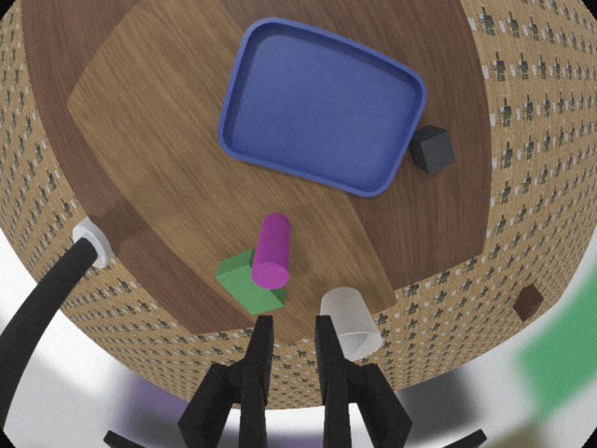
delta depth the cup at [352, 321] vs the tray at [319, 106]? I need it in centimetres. 6.4 cm
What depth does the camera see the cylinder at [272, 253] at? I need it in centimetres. 19.4 cm
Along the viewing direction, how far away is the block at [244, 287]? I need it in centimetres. 27.6 cm
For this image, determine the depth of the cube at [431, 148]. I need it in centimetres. 18.0 cm
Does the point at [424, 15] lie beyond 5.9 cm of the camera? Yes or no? yes
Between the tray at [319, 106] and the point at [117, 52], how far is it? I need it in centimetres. 24.8 cm
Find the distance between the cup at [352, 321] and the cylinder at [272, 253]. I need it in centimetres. 14.5 cm
